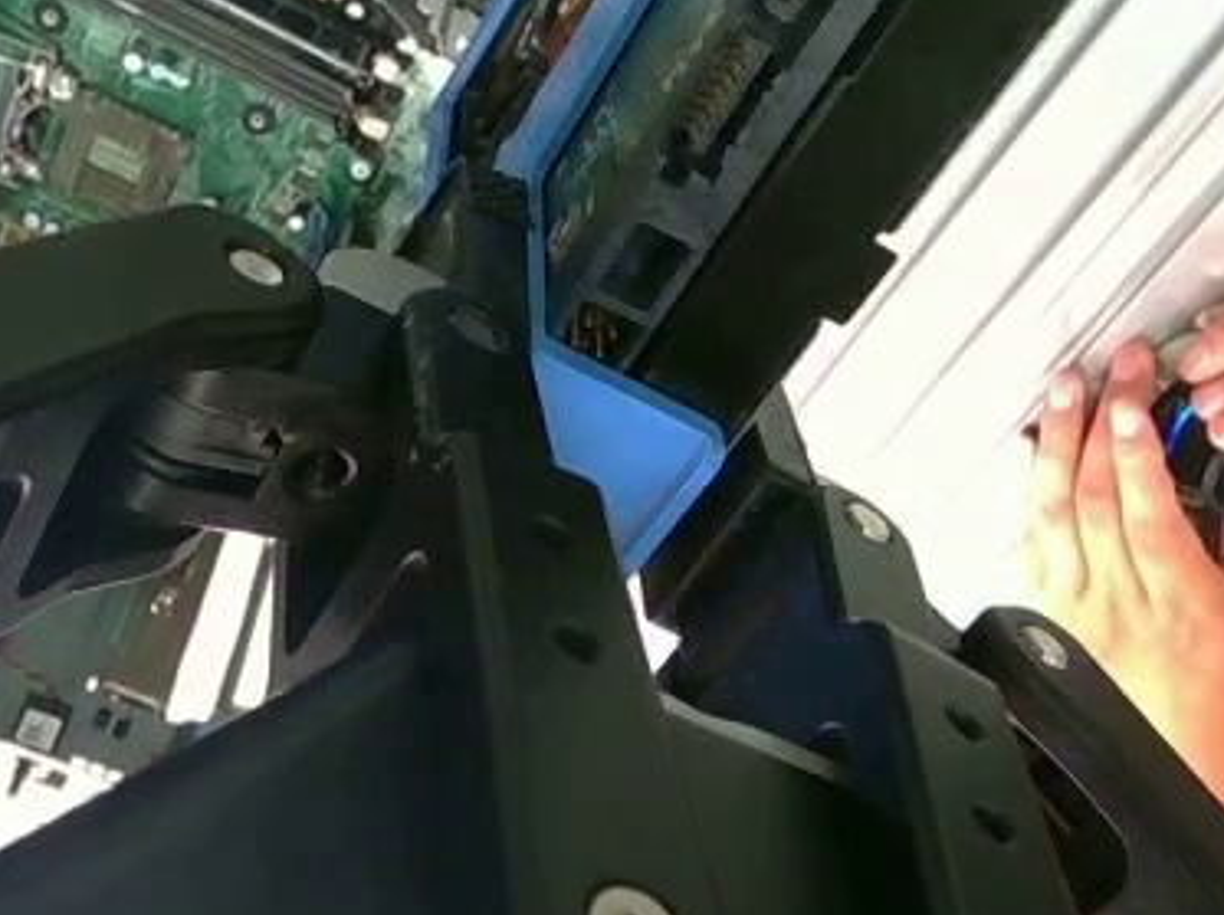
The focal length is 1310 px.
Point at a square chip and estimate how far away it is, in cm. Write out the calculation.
Pixel: (119, 165)
Edges: (60, 135), (176, 182)
Span in pixels = sqrt((176 - 60)^2 + (182 - 135)^2) = 125 px
Real span: about 4.2 cm
Depth = focal length * real span / span in pixels = 1310 * 4.2 / 125 = 44.0 cm
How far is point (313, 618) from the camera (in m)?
0.116
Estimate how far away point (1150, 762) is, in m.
0.109
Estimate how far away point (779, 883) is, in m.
0.083
